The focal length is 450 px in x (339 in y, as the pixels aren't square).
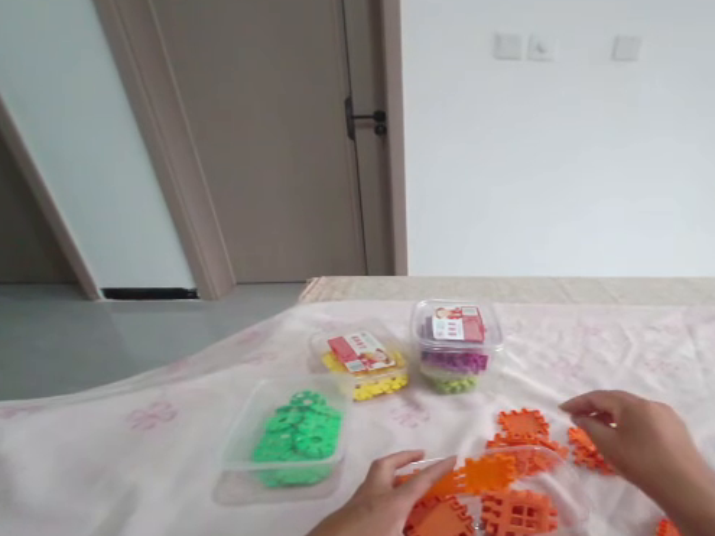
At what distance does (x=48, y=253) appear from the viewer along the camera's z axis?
2.341 metres

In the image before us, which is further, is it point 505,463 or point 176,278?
point 176,278

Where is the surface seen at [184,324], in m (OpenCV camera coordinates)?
(-0.729, 0.333, 2.136)

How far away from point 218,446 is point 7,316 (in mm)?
2286

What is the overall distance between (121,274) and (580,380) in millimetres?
2109

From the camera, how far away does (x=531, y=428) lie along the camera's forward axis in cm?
44.7

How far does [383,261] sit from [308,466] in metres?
1.962

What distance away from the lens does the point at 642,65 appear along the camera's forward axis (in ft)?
5.068

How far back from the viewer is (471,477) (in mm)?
364

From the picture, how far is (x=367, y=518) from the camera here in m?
0.282

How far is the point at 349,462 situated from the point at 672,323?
646 mm

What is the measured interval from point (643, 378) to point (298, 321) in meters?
0.568

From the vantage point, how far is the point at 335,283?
1020 millimetres

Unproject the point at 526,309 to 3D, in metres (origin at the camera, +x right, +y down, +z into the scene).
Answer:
(0.309, 0.096, 0.791)

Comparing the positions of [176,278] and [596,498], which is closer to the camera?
[596,498]

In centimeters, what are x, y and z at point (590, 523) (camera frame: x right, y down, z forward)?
(19.3, 28.6, 31.2)

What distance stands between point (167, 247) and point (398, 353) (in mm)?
1792

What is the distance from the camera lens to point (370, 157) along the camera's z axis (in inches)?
80.47

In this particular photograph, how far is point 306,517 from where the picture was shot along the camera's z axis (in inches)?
14.83

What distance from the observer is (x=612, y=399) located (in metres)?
0.311
